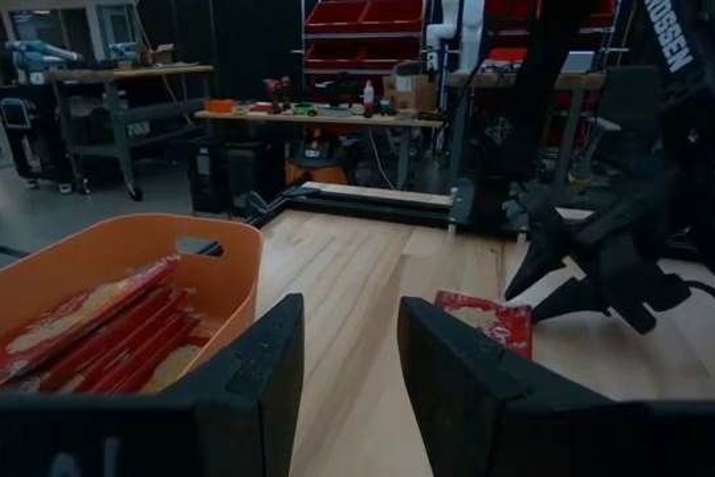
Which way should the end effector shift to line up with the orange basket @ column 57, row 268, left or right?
left

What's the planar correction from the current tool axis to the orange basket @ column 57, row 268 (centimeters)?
25.1 to the left, then 10.1 down

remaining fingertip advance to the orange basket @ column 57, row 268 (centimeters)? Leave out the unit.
26.3

